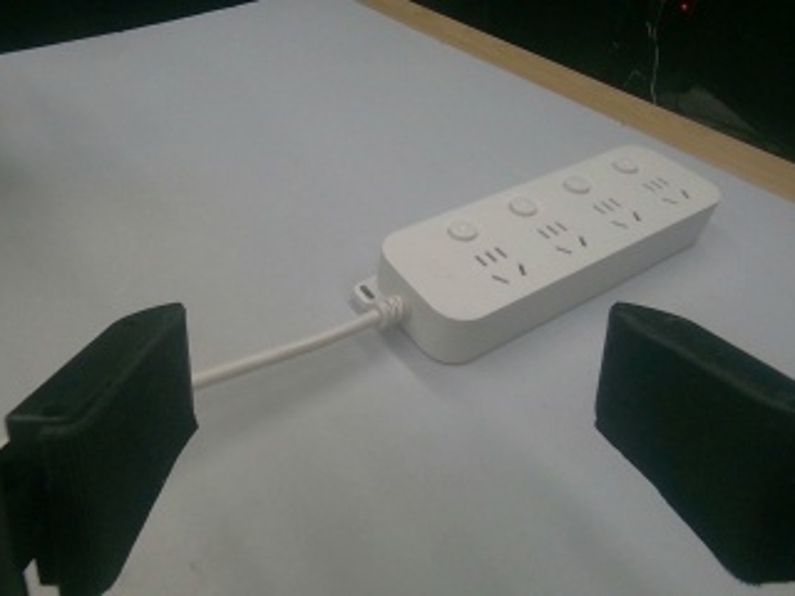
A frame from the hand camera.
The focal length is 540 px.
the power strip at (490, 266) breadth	7.4 cm
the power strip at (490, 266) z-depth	25.7 cm
